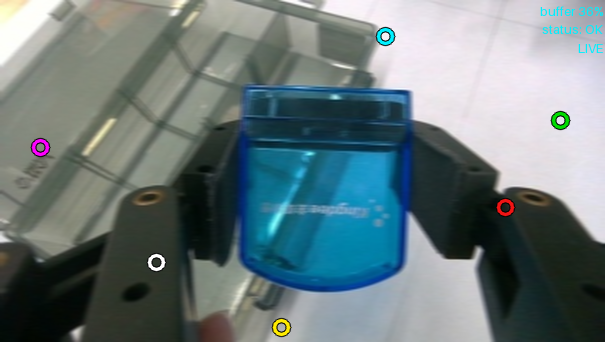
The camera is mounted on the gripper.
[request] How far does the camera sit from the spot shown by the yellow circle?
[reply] 16.5 cm.
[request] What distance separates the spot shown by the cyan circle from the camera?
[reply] 23.6 cm.
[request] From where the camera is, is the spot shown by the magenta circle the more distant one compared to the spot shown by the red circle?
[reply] Yes.
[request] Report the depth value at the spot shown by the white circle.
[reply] 5.1 cm.
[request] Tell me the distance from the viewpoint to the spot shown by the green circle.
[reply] 19.7 cm.
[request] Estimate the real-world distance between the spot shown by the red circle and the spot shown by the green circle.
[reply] 18.4 cm.
